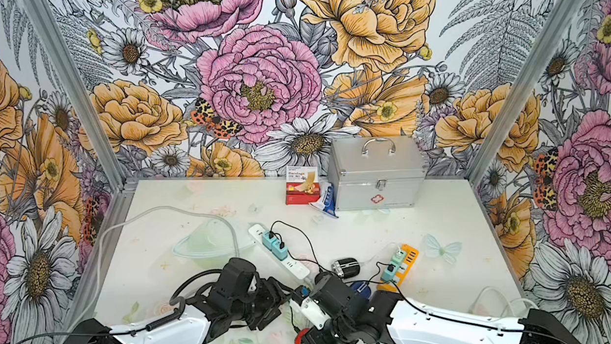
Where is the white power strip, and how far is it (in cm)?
(257, 231), 108.1 cm
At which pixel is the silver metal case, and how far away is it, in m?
(364, 173), 1.081 m
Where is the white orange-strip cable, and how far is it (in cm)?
(510, 304), 92.0 cm
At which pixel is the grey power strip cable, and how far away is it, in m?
(159, 209), 1.164 m
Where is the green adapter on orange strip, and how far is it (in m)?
(388, 272), 0.932 m
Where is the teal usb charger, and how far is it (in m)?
(273, 245), 0.988 m
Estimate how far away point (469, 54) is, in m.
0.953
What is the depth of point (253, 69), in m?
0.983
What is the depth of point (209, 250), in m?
1.065
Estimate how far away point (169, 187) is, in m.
1.235
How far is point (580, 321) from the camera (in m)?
0.840
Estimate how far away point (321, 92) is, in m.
1.030
